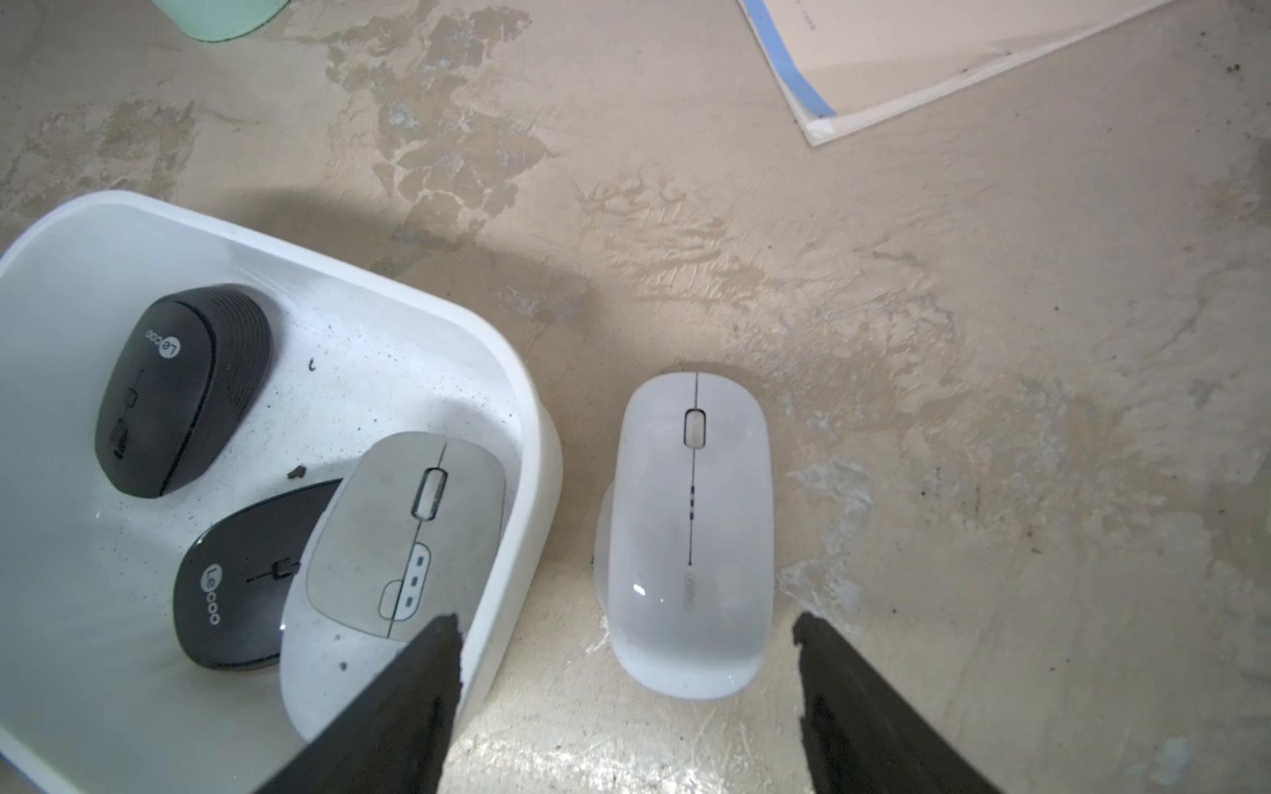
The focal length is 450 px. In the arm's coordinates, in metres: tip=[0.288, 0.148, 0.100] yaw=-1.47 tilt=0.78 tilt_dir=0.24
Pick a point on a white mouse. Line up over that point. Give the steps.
White mouse: at (686, 511)
Going straight down, the gripper lands at: (653, 611)
Gap right in the picture ≈ 0.012 m
Gap up in the picture ≈ 0.030 m
Picture right, in the arm's axes = (cos(yaw), sin(yaw)) = (cos(-1.47), sin(-1.47)) = (0.101, -0.995)
Picture up, in the arm's axes = (-sin(yaw), cos(yaw)) = (0.995, 0.101)
Move = gap right * picture right + gap up * picture up = 0.012 * (0.101, -0.995) + 0.030 * (0.995, 0.101) = (0.031, -0.009) m
Target = tip + move = (0.288, 0.148) + (0.031, -0.009) = (0.319, 0.139) m
Distance to move = sqrt(0.031^2 + (-0.009)^2) = 0.032 m
Already lined up (within 0.02 m)? 0.032 >= 0.02, so no
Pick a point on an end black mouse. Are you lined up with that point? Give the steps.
End black mouse: at (192, 365)
Going straight down, the gripper lands at: (653, 611)
Gap right in the picture ≈ -0.203 m
Gap up in the picture ≈ 0.089 m
Picture right, in the arm's axes = (cos(yaw), sin(yaw)) = (cos(-1.47), sin(-1.47)) = (0.101, -0.995)
Picture up, in the arm's axes = (-sin(yaw), cos(yaw)) = (0.995, 0.101)
Move = gap right * picture right + gap up * picture up = -0.203 * (0.101, -0.995) + 0.089 * (0.995, 0.101) = (0.068, 0.211) m
Target = tip + move = (0.288, 0.148) + (0.068, 0.211) = (0.356, 0.359) m
Distance to move = sqrt(0.068^2 + 0.211^2) = 0.222 m
Lined up (within 0.02 m)? 0.222 >= 0.02, so no
